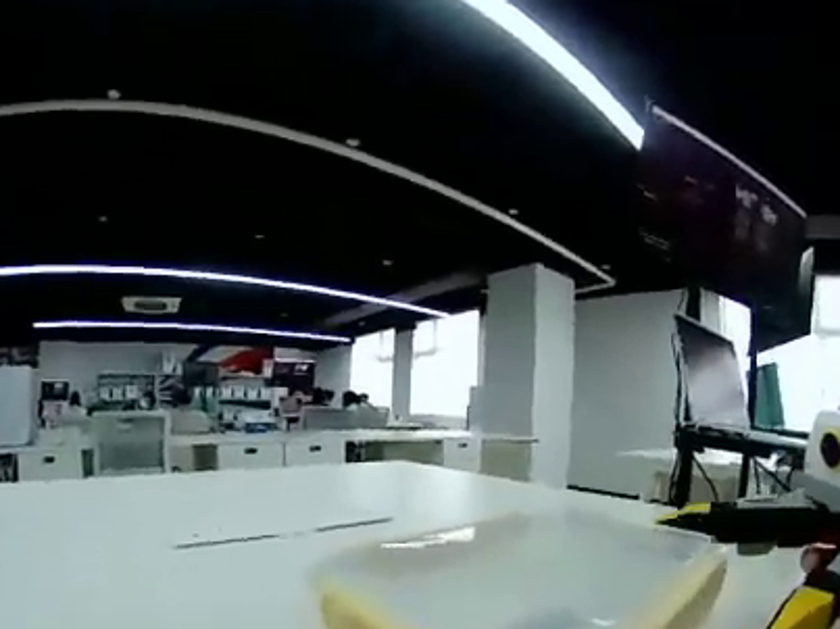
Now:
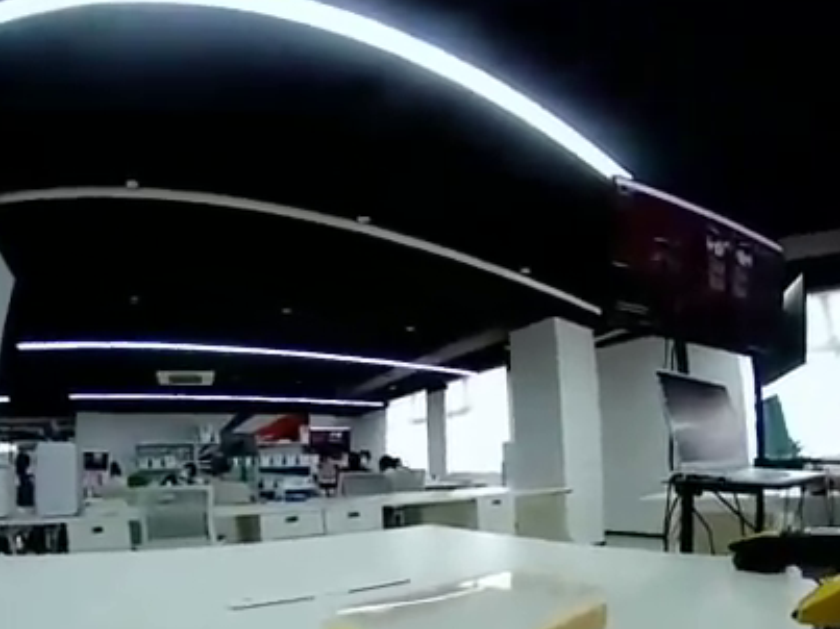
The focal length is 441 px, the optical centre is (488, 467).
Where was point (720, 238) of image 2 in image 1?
[748, 189]
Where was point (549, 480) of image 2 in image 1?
[516, 427]
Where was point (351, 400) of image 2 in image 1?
[318, 334]
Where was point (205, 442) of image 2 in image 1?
[167, 373]
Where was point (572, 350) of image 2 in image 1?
[551, 299]
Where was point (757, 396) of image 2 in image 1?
[752, 362]
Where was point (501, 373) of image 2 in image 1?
[473, 317]
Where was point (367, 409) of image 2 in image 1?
[334, 344]
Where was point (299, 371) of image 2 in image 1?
[267, 302]
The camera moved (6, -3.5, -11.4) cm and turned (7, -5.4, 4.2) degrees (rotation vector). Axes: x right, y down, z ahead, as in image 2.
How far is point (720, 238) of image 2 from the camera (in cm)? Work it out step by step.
Same point in image 1: (748, 189)
Lens distortion: too large to triangulate
Depth by eye ≈ 88.8 cm
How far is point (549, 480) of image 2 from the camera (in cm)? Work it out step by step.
Same point in image 1: (516, 427)
Lens distortion: small
Corrected for the turn = (516, 427) rotated by (-7, 5.4, -4.2) degrees = (557, 477)
Shift in x = 557 - 549 = 8 px, too small to triangulate
Depth by eye ≈ 467.4 cm
